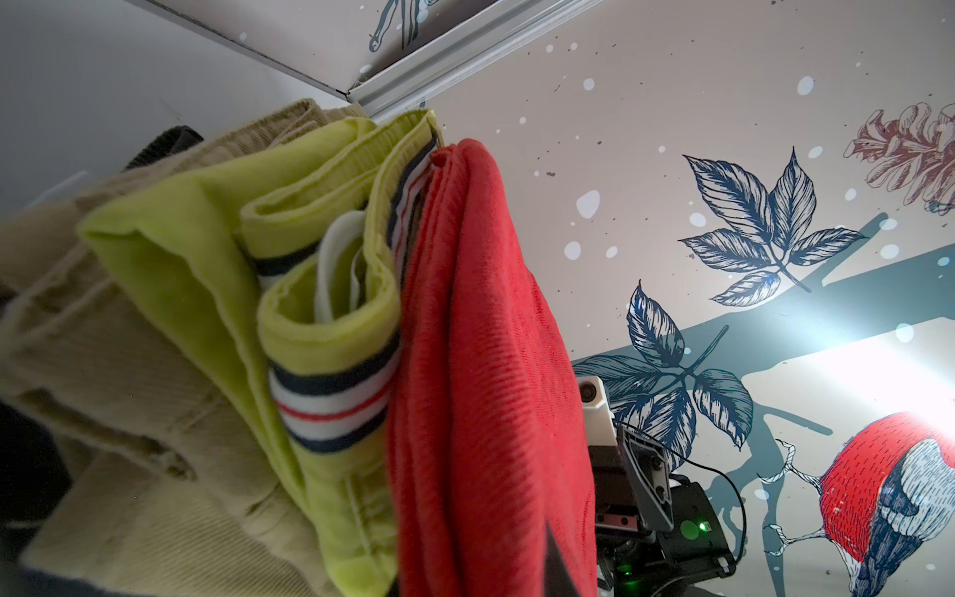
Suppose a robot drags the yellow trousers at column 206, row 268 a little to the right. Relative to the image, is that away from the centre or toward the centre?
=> toward the centre
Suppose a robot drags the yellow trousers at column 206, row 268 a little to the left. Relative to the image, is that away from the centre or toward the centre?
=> away from the centre
